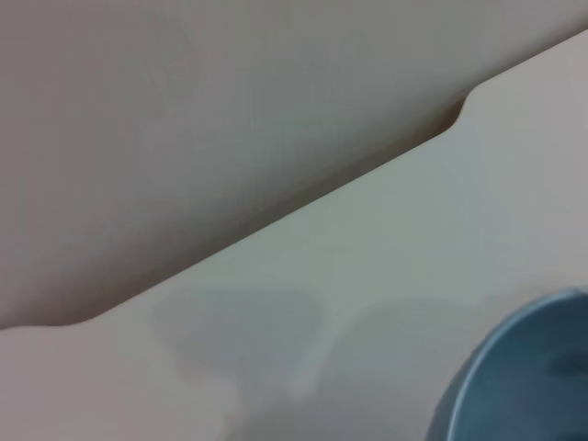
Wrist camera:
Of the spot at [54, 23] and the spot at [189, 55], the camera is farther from the spot at [189, 55].
